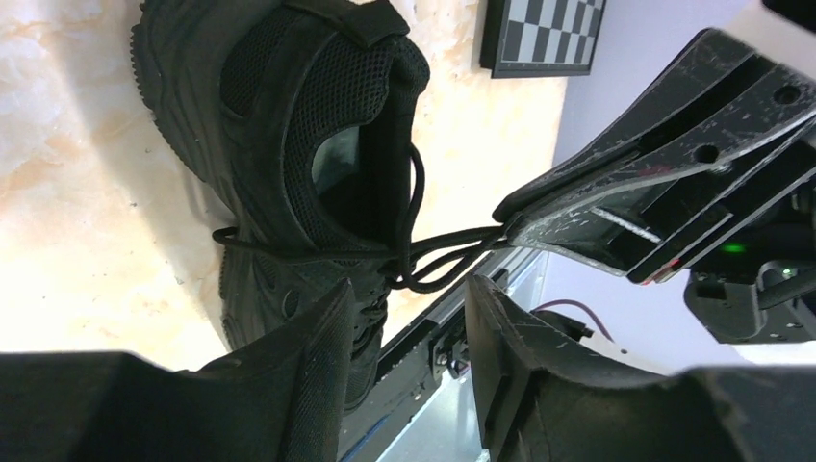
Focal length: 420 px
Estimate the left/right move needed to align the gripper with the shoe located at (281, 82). left by 0.045 metres
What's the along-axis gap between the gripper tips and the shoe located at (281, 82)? 0.047 metres
